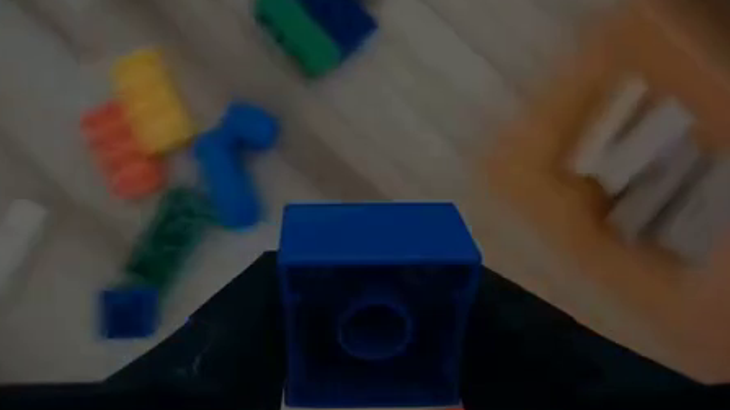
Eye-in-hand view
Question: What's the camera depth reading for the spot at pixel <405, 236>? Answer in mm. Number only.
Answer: 89

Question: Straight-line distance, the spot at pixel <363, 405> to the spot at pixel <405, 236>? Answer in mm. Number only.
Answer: 31

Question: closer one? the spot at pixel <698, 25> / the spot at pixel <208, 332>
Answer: spot at pixel <208, 332>

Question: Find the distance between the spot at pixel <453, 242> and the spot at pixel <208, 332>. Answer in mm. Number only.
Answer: 41

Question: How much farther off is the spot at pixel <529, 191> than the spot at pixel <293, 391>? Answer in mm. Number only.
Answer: 286

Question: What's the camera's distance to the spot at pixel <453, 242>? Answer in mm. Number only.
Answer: 89

